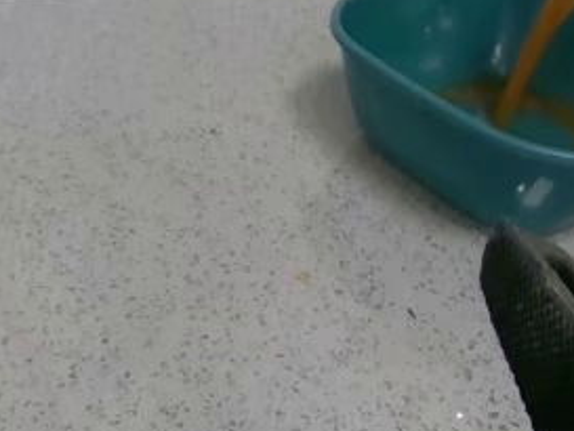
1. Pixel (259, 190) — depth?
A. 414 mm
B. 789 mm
A.
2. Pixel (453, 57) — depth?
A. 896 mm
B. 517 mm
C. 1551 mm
B.
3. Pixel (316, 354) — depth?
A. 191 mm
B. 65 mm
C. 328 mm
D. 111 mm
C.
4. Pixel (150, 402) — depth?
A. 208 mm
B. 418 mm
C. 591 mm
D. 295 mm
D.
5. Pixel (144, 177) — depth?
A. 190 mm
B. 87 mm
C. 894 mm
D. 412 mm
D.
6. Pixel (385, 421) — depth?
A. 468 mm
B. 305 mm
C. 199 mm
B.
